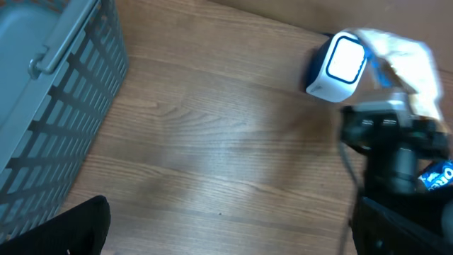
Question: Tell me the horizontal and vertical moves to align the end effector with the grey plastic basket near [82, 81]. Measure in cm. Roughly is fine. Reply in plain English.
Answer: It needs 17 cm left and 0 cm up.

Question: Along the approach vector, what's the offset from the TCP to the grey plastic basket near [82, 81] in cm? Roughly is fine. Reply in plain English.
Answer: Roughly 19 cm ahead of the tips.

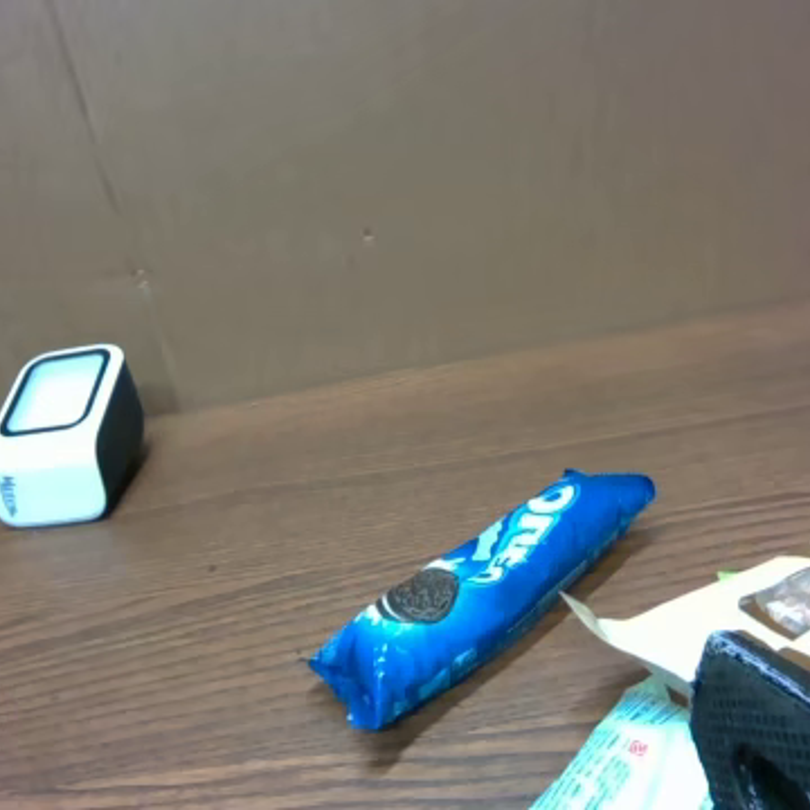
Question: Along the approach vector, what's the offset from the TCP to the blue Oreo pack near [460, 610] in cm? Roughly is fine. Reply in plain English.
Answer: Roughly 18 cm ahead of the tips.

